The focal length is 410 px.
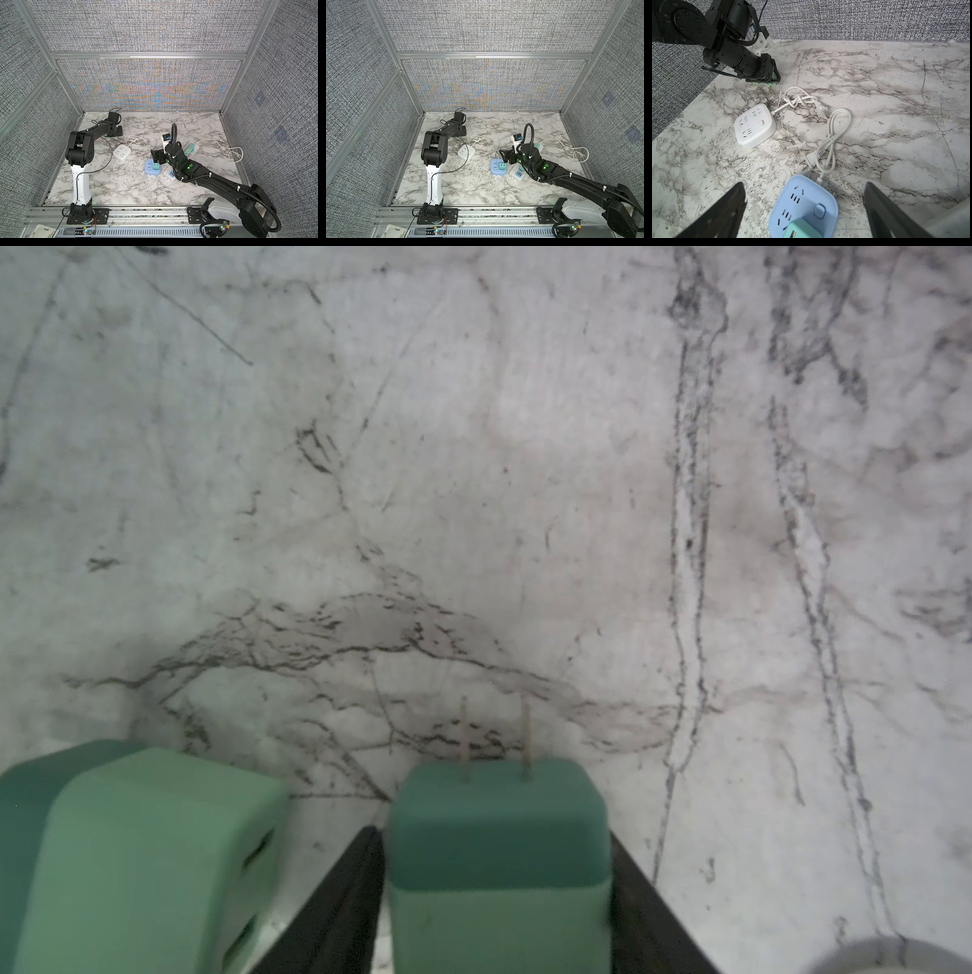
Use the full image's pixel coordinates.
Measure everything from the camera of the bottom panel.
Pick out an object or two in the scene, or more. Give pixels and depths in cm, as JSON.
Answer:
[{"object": "mint green plug", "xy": [147, 857], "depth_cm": 6.9}, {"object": "teal plug", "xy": [7, 832], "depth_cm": 6.8}]

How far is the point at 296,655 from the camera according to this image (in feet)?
0.298

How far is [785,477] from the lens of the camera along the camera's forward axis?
9.2cm

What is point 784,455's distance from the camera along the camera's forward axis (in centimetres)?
9.2

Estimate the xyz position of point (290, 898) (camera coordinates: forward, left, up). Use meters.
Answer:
(0.090, 0.044, -0.061)

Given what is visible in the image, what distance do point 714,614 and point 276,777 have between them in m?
0.104

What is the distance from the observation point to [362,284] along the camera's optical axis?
0.091 metres

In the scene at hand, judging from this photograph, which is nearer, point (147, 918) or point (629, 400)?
point (147, 918)

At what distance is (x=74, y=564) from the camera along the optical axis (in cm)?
9.0

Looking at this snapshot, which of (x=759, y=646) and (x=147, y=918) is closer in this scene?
(x=147, y=918)

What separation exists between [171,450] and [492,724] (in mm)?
92

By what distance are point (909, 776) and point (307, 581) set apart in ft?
0.465

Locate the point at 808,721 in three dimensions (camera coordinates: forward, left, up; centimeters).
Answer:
(9.2, -7.2, -2.4)

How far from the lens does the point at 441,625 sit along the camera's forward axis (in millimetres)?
91

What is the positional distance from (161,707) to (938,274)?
198 millimetres

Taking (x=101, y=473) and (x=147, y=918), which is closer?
(x=147, y=918)

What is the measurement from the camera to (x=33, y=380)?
3.56 inches

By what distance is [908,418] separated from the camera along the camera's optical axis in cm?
9.3
